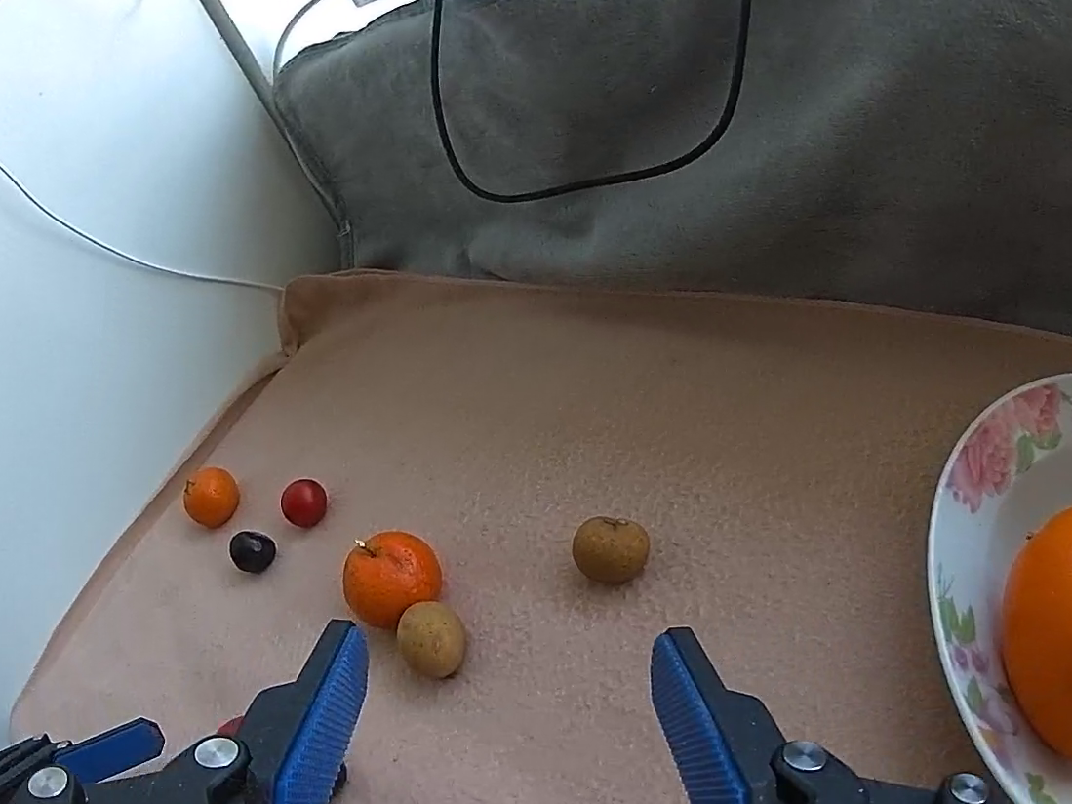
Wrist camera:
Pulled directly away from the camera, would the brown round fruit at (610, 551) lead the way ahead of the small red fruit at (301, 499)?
no
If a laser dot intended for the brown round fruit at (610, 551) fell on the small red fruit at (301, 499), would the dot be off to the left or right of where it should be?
left
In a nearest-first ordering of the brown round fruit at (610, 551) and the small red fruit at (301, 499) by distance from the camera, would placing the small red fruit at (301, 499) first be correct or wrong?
wrong
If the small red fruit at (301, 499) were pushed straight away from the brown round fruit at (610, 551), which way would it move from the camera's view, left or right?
left
